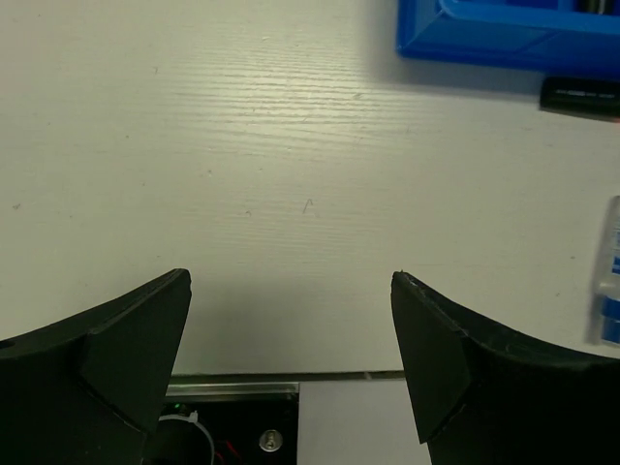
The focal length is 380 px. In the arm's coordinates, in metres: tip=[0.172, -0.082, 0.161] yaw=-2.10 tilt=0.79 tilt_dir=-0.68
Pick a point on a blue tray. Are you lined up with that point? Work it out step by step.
Blue tray: at (545, 36)
Spot straight below the gripper: (269, 237)
Gap right in the picture: about 0.166 m
Gap up in the picture: about 0.131 m
Picture right, in the arm's axes = (cos(yaw), sin(yaw)) = (cos(-2.10), sin(-2.10)) = (-0.505, -0.863)
Picture up, in the arm's axes = (-sin(yaw), cos(yaw)) = (0.863, -0.505)
Move = gap right * picture right + gap up * picture up = 0.166 * (-0.505, -0.863) + 0.131 * (0.863, -0.505) = (0.029, -0.209) m
Goal = tip + move = (0.172, -0.082) + (0.029, -0.209) = (0.201, -0.291) m
Distance to move = sqrt(0.029^2 + (-0.209)^2) = 0.211 m
Lined up (within 0.02 m)? 0.211 >= 0.02, so no
